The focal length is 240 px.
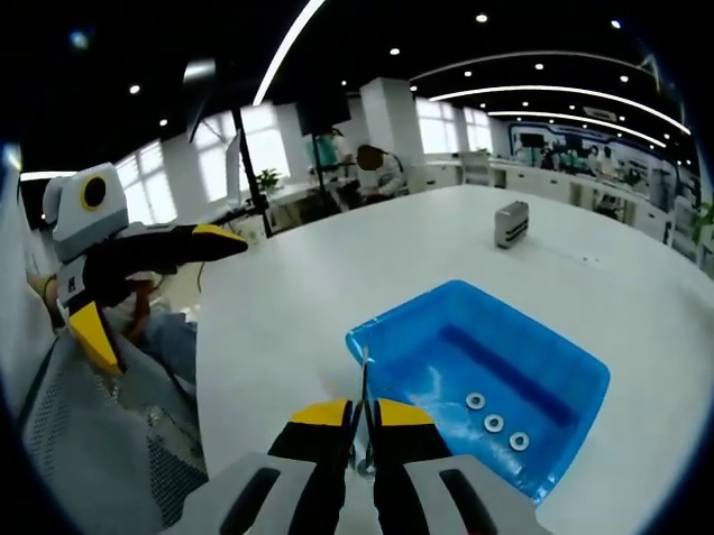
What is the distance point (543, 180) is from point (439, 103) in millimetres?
3984

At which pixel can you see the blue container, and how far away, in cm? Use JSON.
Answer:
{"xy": [430, 347], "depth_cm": 20.1}

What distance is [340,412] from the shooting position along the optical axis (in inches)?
3.26

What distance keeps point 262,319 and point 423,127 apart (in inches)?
212.40

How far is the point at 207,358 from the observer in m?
0.23

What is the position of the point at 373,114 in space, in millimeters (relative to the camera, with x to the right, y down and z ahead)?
(277, -2737, 3593)

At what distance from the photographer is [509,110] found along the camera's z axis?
421.0 centimetres

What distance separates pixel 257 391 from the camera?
186mm

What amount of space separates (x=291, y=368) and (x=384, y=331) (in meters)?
0.10

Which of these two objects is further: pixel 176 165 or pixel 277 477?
pixel 176 165

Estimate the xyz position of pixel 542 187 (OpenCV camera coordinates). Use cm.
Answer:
(185.2, -84.9, 174.5)

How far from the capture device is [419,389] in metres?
0.17

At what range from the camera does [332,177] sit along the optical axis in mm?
2160

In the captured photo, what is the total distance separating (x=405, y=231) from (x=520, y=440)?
0.45m

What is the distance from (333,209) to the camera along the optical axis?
2.33m

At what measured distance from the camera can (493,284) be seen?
0.28 metres

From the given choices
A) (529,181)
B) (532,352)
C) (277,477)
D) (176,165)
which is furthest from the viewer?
(176,165)
